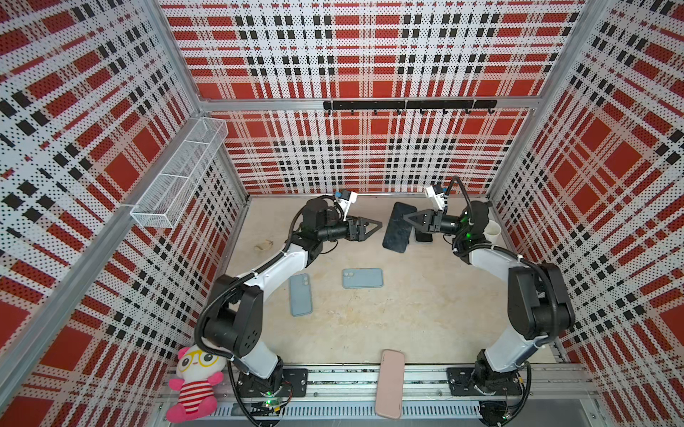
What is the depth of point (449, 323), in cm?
86.2
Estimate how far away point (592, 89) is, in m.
0.739
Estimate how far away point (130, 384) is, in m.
0.645
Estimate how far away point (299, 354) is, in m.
0.803
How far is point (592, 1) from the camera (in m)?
0.700
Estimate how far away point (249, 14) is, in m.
0.729
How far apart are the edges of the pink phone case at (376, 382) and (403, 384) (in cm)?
7.5
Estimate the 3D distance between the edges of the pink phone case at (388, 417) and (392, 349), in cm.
16.7
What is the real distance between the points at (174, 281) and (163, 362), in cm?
22.5
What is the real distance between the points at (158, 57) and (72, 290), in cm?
65.9
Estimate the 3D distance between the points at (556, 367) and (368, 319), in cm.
58.3
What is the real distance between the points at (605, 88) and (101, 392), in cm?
143.8
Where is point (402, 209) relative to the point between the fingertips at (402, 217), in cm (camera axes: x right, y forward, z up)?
-0.1, 0.3, 2.4
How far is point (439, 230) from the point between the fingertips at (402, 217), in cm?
11.6
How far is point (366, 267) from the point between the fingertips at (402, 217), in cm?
29.4
